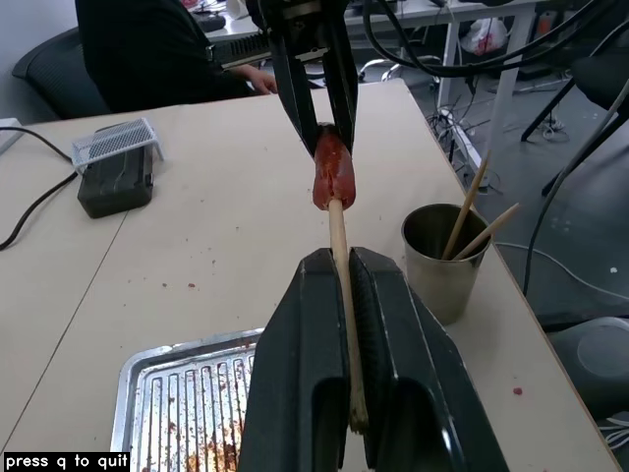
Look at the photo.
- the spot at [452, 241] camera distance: 29 cm
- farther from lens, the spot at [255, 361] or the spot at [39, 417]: The spot at [39, 417]
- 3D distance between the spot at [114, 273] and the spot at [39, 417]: 16 cm
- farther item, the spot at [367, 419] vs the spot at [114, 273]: The spot at [114, 273]
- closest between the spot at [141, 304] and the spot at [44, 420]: The spot at [44, 420]
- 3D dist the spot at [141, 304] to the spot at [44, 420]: 12 cm
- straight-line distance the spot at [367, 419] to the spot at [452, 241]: 25 cm
